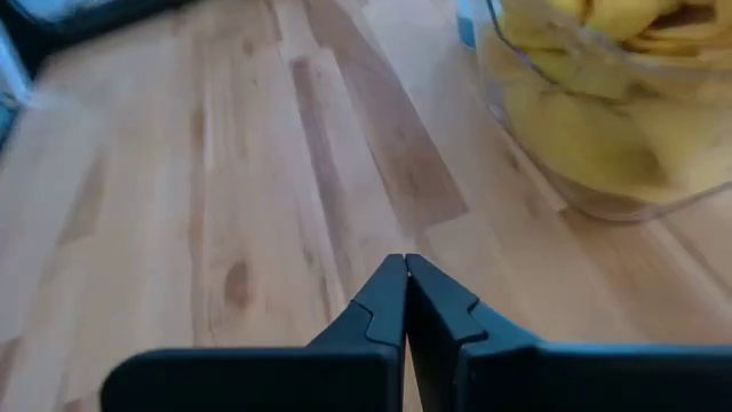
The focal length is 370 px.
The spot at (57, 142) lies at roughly 376 mm from the camera.
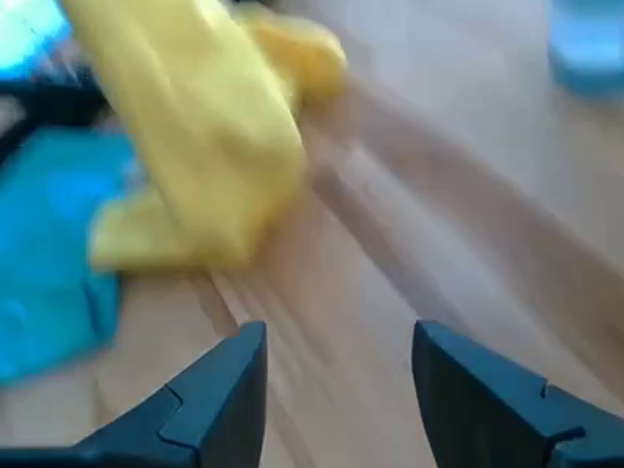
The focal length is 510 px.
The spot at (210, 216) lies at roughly 293 mm from the camera.
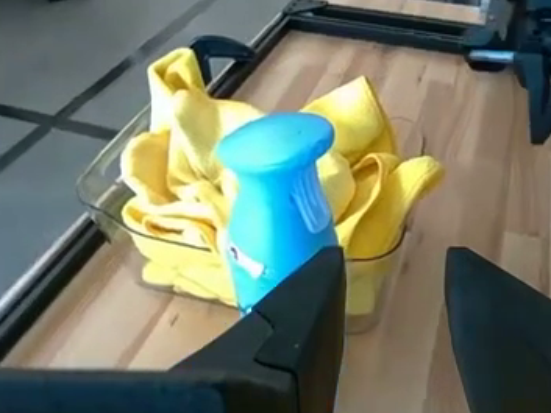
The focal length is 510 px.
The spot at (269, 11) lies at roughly 3024 mm from the camera.
